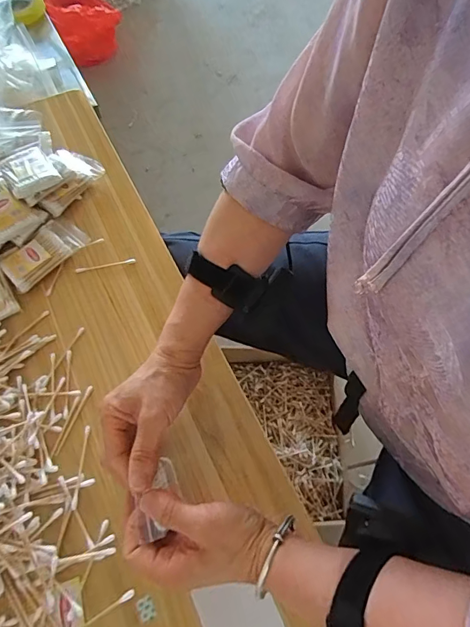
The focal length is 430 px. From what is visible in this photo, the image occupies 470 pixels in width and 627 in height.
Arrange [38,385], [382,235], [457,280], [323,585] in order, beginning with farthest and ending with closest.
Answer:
[38,385] → [323,585] → [382,235] → [457,280]

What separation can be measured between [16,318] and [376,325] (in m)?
0.415

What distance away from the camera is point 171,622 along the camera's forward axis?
426mm

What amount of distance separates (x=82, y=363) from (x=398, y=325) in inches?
14.37

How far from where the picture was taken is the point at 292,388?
3.159 feet

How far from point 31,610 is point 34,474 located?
0.102m

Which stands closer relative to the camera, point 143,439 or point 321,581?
point 321,581

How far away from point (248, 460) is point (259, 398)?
485 mm

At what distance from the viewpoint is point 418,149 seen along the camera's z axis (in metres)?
0.201

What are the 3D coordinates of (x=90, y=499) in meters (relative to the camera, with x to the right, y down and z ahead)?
(-0.134, 0.167, 0.453)

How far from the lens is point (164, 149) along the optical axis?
1214 millimetres

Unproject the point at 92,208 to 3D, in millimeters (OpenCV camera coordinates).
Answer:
(-191, -146, 570)

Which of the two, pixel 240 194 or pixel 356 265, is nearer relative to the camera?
pixel 356 265

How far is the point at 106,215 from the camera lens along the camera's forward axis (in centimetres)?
57.0

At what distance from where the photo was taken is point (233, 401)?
1.616 feet

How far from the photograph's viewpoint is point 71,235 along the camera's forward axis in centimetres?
54.6

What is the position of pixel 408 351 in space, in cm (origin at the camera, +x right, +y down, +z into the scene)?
(9.9, 1.9, 24.7)

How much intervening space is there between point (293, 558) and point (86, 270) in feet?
1.216

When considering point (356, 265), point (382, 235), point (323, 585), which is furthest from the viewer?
point (323, 585)

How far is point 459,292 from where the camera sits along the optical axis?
0.200 meters

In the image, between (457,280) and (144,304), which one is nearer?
(457,280)

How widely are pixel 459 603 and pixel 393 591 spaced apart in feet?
0.132

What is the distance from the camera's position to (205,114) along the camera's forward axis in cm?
124.9
